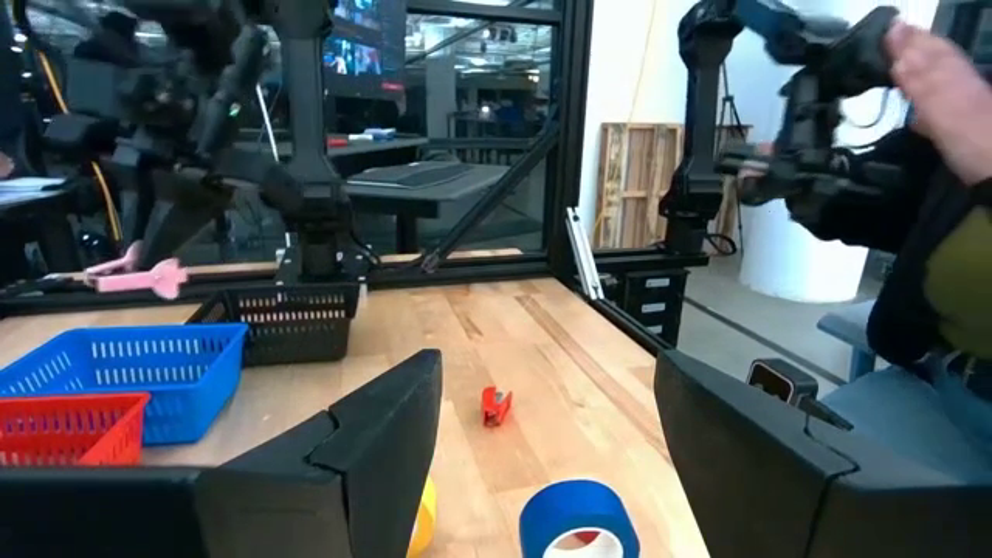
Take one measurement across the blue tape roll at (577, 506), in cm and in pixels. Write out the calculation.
Actual span: about 5.8 cm
Opposite edges: (521, 519), (628, 519)
Span in the image = 628 - 521 = 107 px
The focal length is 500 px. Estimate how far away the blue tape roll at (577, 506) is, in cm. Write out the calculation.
Depth = focal length * actual span / span in the image = 500 * 5.8 / 107 = 27.1 cm
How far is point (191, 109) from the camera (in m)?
0.361
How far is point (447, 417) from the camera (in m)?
0.433
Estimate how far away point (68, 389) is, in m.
0.426
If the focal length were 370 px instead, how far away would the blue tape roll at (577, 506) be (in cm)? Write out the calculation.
Depth = focal length * actual span / span in the image = 370 * 5.8 / 107 = 20.1 cm
